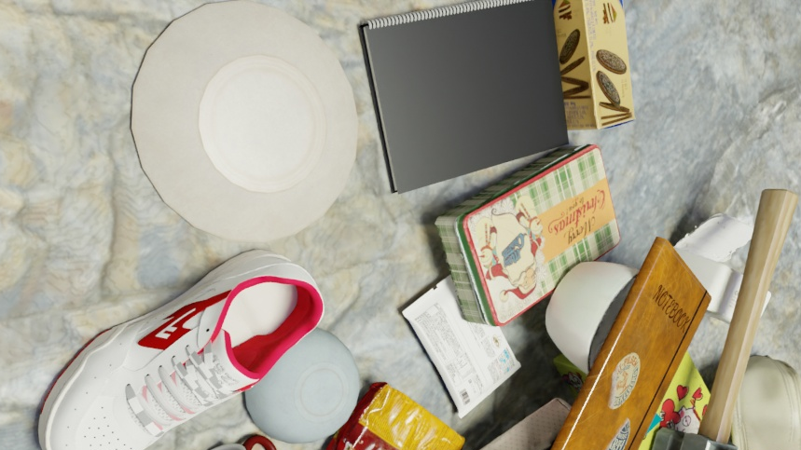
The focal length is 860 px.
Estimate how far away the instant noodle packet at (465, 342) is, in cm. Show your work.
Opposite edges: (431, 287), (490, 394)
True span: about 12.1 cm
Span in pixels = sqrt((490 - 431)^2 + (394 - 287)^2) = 122 px
Distance = focal length * true span / span in pixels = 860 * 12.1 / 122 = 85.3 cm
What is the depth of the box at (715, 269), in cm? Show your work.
Opposite edges: (724, 213), (724, 321)
True span: about 12.4 cm
Span in pixels = 321 - 213 = 108 px
Distance = focal length * true span / span in pixels = 860 * 12.4 / 108 = 98.7 cm
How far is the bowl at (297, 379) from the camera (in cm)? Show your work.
Opposite edges: (264, 434), (350, 351)
True span: about 10.3 cm
Span in pixels = sqrt((350 - 264)^2 + (434 - 351)^2) = 120 px
Distance = focal length * true span / span in pixels = 860 * 10.3 / 120 = 73.8 cm
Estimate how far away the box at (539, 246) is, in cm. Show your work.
Opposite edges: (451, 279), (610, 192)
True span: about 17.6 cm
Span in pixels = sqrt((610 - 451)^2 + (279 - 192)^2) = 181 px
Distance = focal length * true span / span in pixels = 860 * 17.6 / 181 = 83.6 cm
